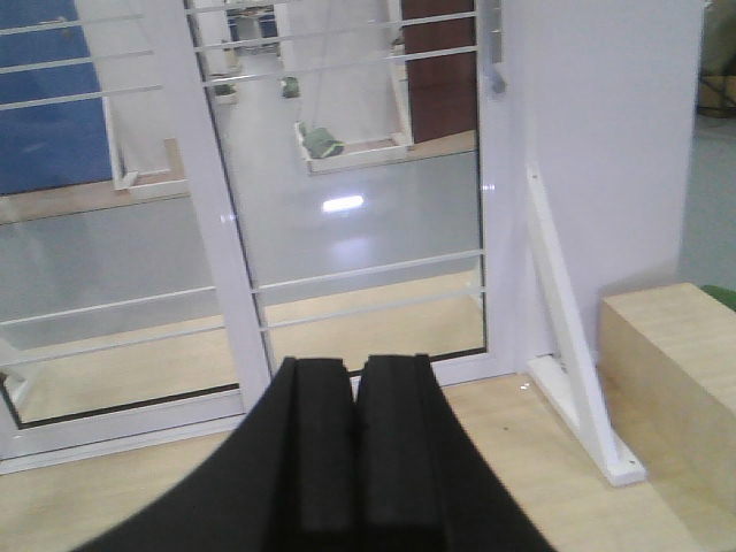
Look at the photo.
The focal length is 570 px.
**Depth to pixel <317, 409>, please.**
Depth: 10.1 cm.

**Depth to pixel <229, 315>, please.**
Depth: 136.9 cm.

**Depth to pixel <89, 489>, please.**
Depth: 135.3 cm.

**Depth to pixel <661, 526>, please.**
Depth: 102.3 cm.

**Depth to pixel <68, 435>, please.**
Depth: 144.6 cm.

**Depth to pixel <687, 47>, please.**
Depth: 122.3 cm.

